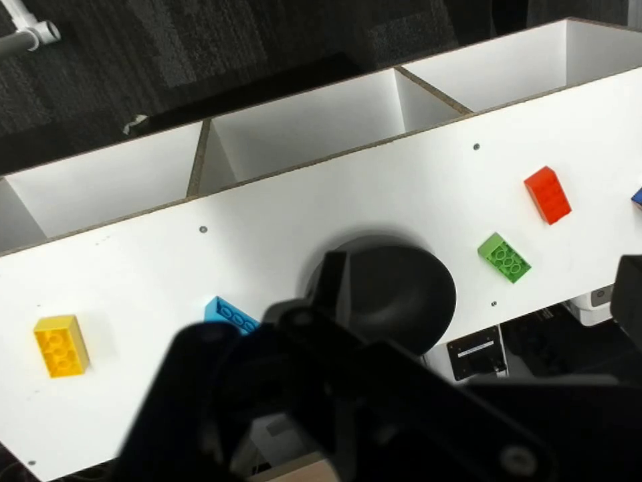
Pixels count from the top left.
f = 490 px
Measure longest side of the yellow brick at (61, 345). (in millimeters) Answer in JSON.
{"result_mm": 65}
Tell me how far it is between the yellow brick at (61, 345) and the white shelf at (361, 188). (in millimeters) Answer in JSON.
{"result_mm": 340}
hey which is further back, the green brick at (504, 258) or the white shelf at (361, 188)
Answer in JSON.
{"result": "green brick"}
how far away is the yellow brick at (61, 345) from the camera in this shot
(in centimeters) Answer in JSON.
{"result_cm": 49.0}
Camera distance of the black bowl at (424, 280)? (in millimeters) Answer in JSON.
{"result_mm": 545}
